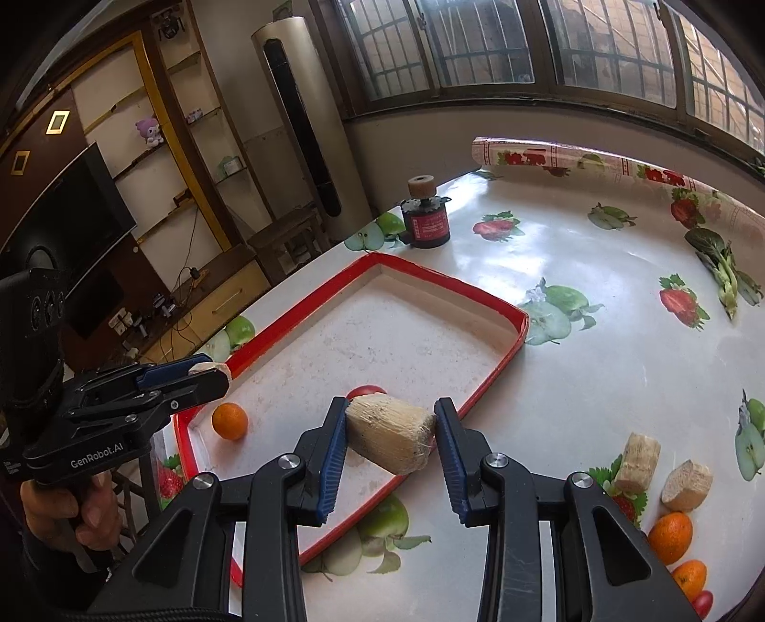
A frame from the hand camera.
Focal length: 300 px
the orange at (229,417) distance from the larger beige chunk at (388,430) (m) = 0.189
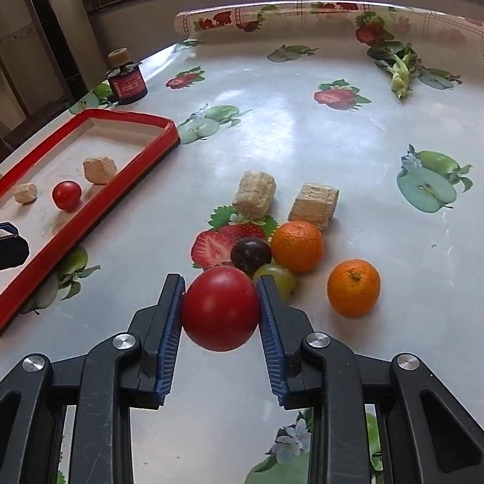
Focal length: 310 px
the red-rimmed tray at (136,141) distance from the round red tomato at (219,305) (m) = 0.320
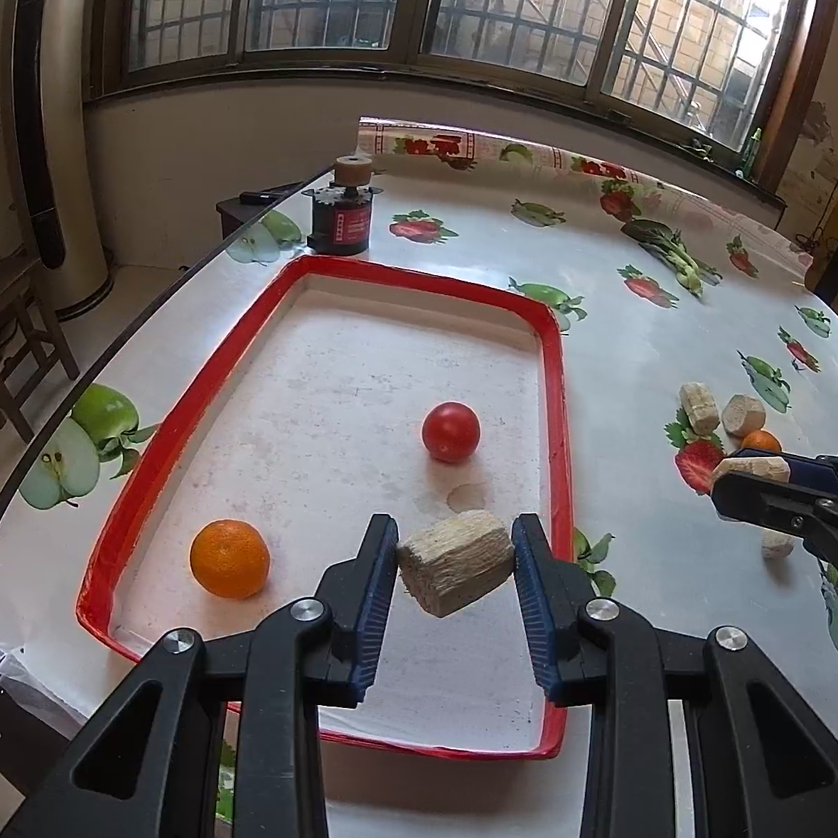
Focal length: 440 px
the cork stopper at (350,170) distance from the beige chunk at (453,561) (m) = 0.352
